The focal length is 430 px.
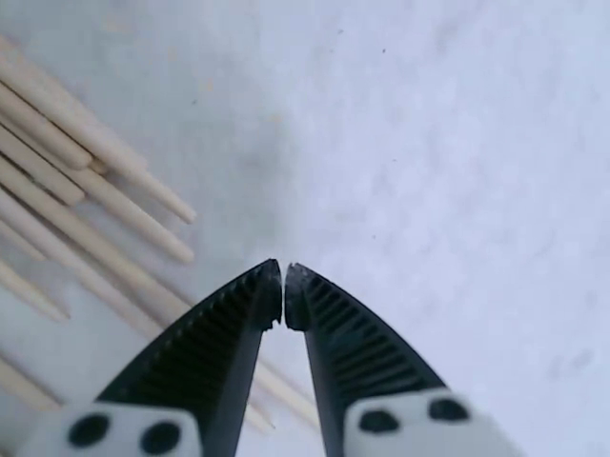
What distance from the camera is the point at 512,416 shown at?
0.619 ft
